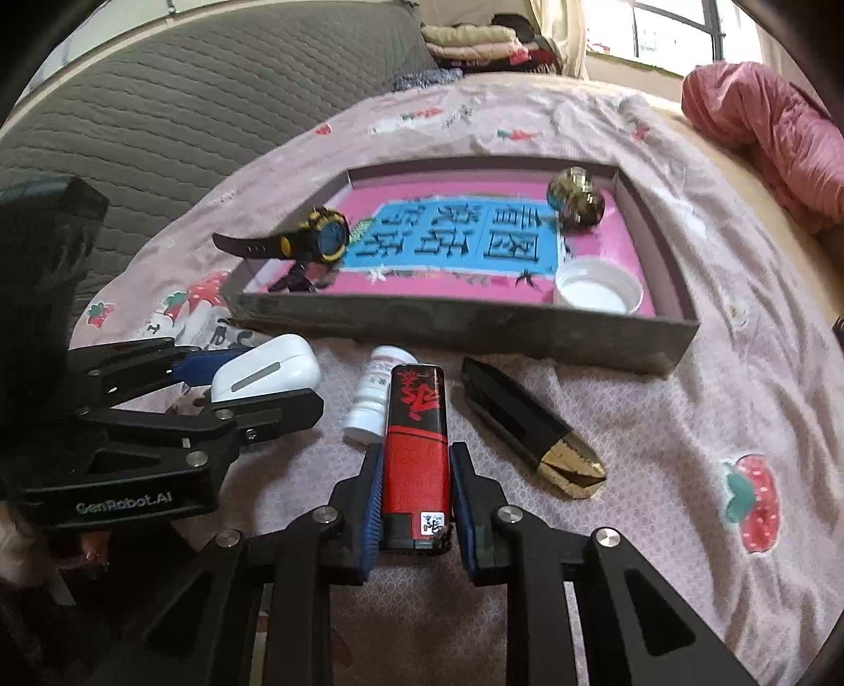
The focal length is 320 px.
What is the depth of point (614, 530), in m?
0.065
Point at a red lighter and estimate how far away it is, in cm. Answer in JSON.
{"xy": [417, 477], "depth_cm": 10.4}
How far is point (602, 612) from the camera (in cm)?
4.6
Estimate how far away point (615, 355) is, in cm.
13.7
